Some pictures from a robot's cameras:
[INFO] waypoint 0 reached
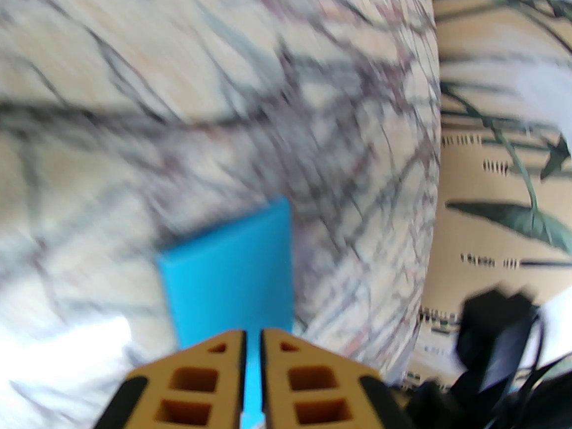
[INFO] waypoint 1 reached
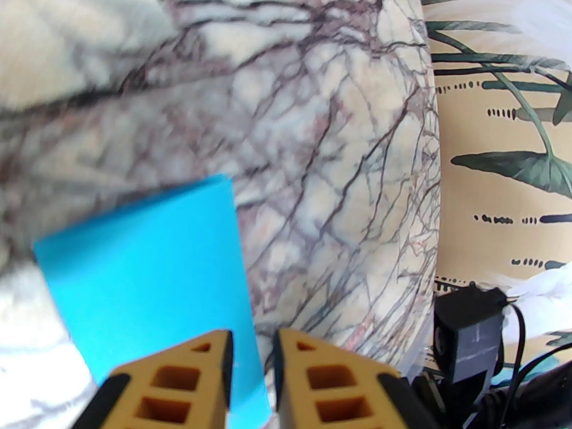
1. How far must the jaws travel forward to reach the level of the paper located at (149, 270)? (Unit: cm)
3.9 cm in the pointing direction.
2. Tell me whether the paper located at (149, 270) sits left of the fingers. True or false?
True.
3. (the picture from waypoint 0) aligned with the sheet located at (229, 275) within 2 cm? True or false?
False.
